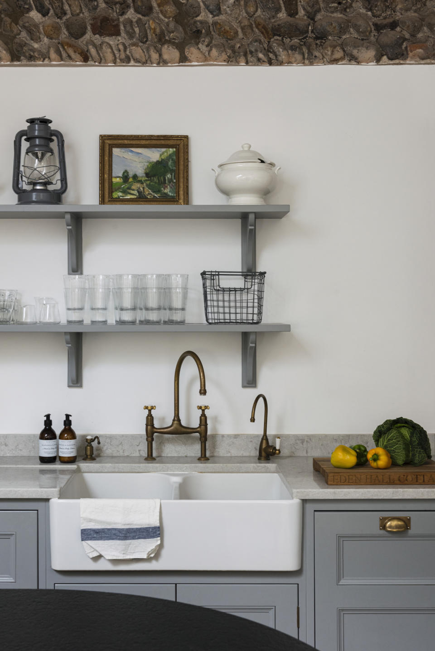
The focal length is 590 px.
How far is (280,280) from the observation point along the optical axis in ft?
7.99

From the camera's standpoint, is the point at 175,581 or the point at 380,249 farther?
the point at 380,249

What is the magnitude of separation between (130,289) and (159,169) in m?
0.54

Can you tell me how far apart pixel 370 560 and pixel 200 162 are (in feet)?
5.31

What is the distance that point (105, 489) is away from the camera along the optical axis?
223 cm

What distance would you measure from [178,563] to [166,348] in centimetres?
89

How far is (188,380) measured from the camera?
243 centimetres

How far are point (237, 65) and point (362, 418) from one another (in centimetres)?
154

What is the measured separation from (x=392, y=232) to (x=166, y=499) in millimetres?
1394

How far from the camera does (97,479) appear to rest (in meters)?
2.23

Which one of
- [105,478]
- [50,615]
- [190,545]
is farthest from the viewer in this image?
[105,478]

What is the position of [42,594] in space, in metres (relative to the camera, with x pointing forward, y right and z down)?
(0.72, -0.21, 0.33)

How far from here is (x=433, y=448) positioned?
94.0 inches

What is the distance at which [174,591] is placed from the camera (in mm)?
1844

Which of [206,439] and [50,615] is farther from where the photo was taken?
[206,439]

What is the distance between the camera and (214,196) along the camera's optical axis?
2.44 meters

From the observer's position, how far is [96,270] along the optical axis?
2432mm

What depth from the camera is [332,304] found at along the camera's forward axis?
96.0 inches

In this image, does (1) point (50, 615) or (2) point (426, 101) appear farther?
(2) point (426, 101)

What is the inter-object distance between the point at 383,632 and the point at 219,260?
1.45m

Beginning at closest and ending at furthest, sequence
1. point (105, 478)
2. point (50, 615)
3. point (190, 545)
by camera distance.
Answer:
1. point (50, 615)
2. point (190, 545)
3. point (105, 478)

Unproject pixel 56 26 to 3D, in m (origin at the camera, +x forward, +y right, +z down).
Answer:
(2.41, -0.65, -1.22)

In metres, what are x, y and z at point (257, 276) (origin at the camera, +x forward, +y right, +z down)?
(2.30, 0.15, -0.19)
